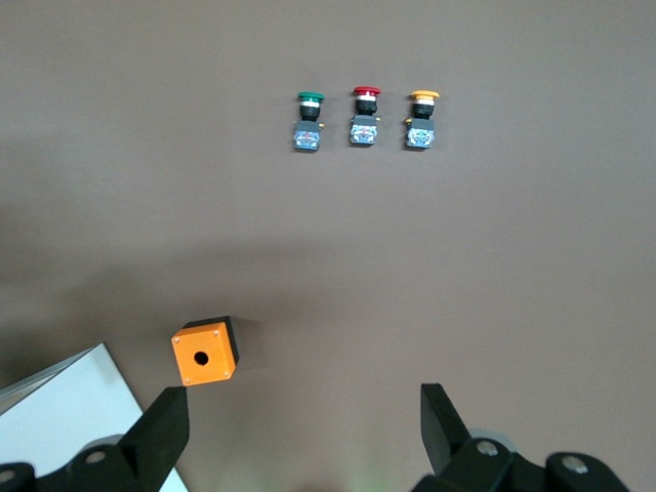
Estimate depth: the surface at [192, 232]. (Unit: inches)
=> approx. 24.0 inches
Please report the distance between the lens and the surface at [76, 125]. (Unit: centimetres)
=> approx. 58.3 centimetres
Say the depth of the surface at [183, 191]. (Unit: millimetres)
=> approx. 599 millimetres
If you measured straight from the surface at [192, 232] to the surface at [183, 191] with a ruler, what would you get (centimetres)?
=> approx. 6.3 centimetres
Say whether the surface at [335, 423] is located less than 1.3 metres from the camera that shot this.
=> yes
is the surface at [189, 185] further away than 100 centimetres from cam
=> no
